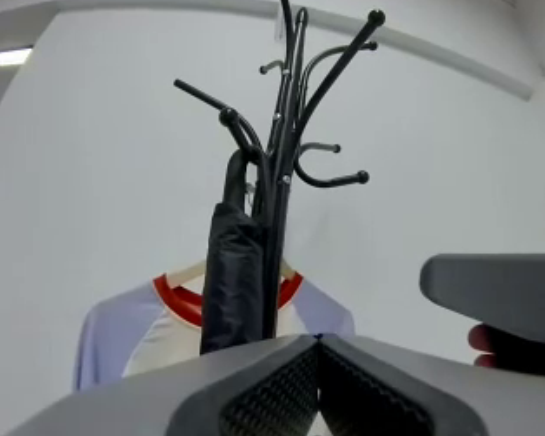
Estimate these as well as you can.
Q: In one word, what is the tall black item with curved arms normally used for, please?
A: Hanging
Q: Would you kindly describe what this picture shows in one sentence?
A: A black coat rack stands against a white wall with a black folded item and a lilac, cream and red garment hanging on it, seen from below past a dark gripper.
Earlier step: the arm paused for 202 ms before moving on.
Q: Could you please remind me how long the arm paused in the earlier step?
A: 202 ms
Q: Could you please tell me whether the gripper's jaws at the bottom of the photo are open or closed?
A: The gripper appears to be closed.
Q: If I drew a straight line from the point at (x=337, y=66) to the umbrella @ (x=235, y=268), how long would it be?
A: 11.0 in.
